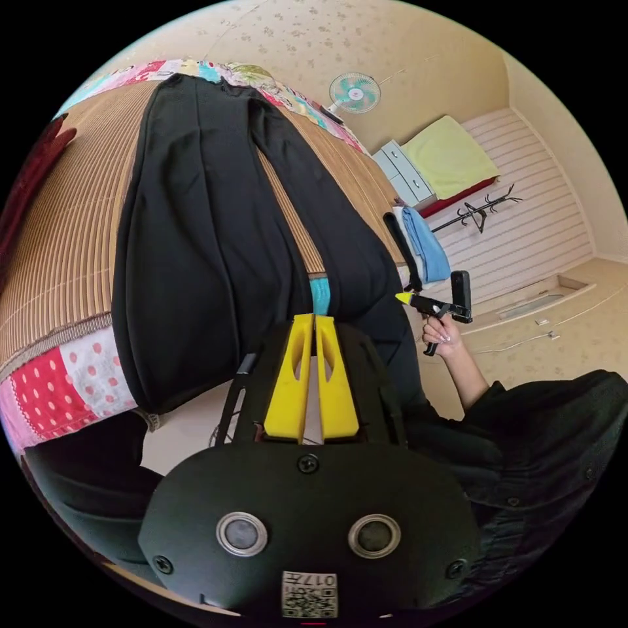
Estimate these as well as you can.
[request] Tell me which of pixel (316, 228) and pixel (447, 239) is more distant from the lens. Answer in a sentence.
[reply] Between pixel (316, 228) and pixel (447, 239), the one lying at greater depth is pixel (447, 239).
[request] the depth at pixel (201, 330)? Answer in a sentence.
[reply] Pixel (201, 330) sits 15.1 cm from the camera.
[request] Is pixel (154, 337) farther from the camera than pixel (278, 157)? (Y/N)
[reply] N
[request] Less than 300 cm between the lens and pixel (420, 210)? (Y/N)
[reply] Y
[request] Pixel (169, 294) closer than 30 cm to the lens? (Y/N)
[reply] Y
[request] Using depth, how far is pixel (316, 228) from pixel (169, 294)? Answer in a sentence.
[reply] A straight line from pixel (316, 228) to pixel (169, 294) would be 27.5 cm long.
